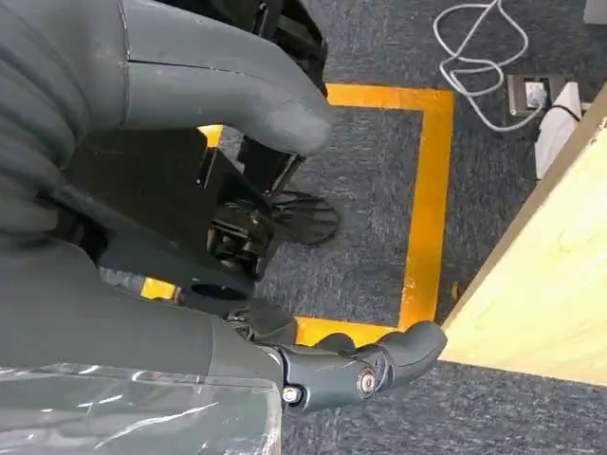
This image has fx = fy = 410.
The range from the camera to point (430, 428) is 25.6 inches.
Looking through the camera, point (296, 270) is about 31.6 inches away.
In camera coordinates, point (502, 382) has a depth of 26.1 inches.
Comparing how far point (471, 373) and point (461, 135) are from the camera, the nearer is point (471, 373).
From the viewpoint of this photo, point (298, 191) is 34.2 inches away.
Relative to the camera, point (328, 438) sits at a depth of 26.1 inches.
